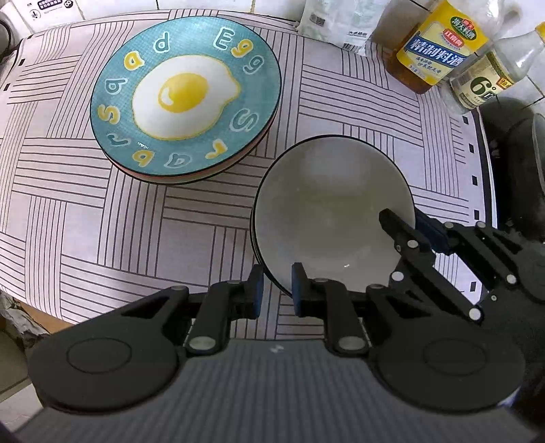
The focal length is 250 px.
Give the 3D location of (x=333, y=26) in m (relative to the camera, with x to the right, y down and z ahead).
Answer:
(0.065, -0.236, 0.233)

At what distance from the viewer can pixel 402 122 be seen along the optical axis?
29.7 cm

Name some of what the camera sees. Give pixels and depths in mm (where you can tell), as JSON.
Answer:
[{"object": "dark pan", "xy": [525, 163]}, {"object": "teal fried-egg plate", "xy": [186, 98], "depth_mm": 236}]

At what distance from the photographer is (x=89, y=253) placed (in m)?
0.218

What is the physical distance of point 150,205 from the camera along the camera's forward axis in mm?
237

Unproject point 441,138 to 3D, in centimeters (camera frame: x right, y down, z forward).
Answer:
(24.6, -12.5, 31.2)

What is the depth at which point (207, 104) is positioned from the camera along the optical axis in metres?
0.239

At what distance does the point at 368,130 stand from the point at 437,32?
0.169 meters

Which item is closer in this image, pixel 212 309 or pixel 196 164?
pixel 212 309

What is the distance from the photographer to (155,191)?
238 millimetres

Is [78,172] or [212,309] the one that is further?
[78,172]

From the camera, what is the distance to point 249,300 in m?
0.097

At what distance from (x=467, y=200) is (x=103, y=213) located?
49.4 cm

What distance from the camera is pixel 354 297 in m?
0.093

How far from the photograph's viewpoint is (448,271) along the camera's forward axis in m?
0.292

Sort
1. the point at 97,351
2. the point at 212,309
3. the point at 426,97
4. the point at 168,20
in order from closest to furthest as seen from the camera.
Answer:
the point at 97,351 < the point at 212,309 < the point at 168,20 < the point at 426,97

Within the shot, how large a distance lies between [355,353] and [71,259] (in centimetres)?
30.1

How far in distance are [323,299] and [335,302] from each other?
0.012 m
